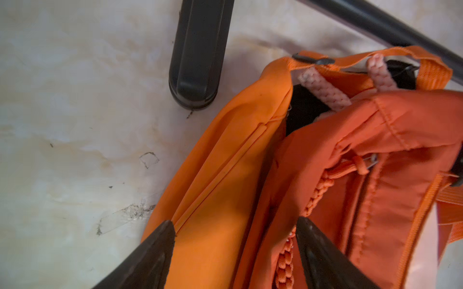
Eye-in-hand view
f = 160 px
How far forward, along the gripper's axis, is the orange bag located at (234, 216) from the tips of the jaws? ~15mm.
